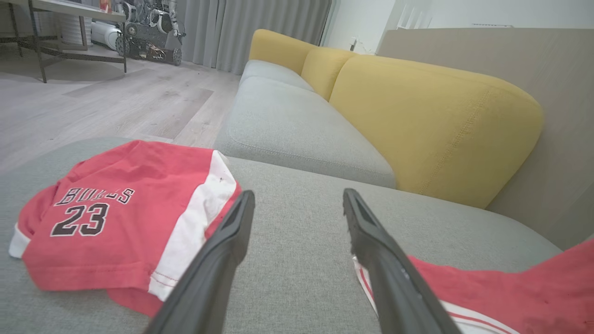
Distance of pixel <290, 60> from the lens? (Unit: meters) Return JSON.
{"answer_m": 2.59}

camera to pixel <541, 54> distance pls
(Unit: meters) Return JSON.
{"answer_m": 0.68}

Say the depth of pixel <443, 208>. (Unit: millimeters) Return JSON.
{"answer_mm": 483}

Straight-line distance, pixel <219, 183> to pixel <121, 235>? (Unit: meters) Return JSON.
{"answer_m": 0.13}

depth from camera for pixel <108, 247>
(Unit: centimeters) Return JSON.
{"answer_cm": 17}

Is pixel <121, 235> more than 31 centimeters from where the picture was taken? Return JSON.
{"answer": false}

